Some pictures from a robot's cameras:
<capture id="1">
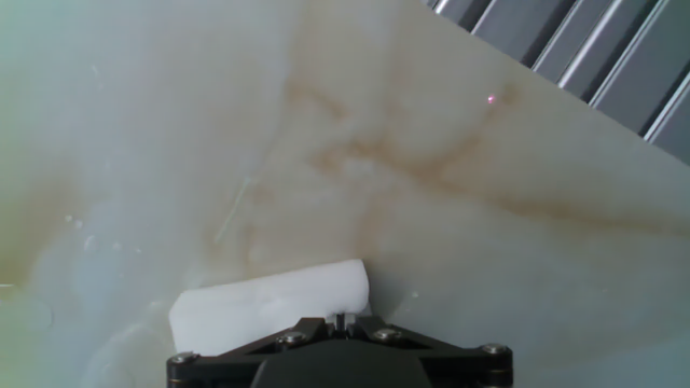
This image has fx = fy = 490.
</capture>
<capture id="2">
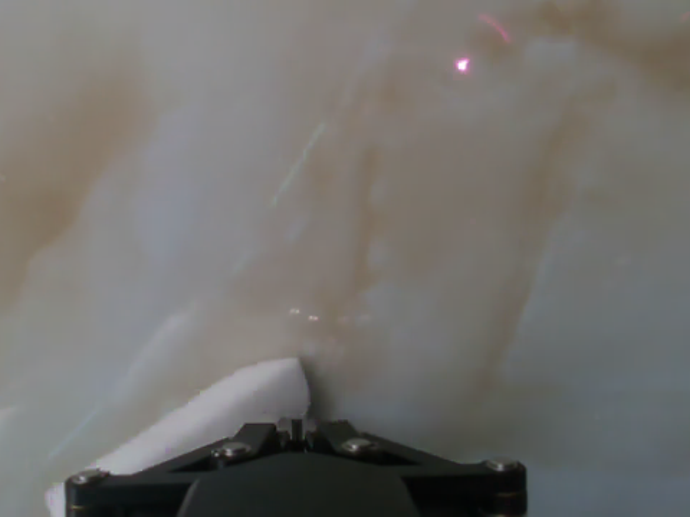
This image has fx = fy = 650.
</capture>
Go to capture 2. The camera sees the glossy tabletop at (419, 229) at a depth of 25.3 cm.
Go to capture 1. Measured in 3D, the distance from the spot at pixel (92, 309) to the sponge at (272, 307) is 11.2 cm.
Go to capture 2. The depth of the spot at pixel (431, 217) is 25.1 cm.
